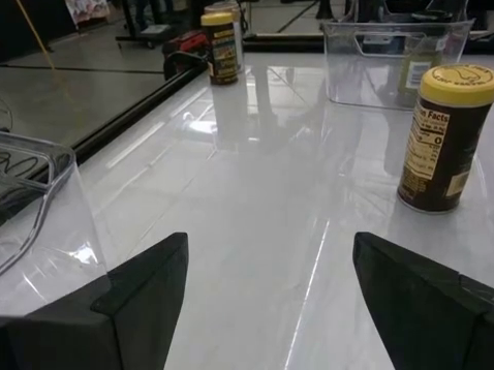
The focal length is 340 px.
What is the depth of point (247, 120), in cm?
45.8
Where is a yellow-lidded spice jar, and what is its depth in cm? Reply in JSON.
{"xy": [460, 86], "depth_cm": 21.8}
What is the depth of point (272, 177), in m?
0.343
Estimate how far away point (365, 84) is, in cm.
44.1
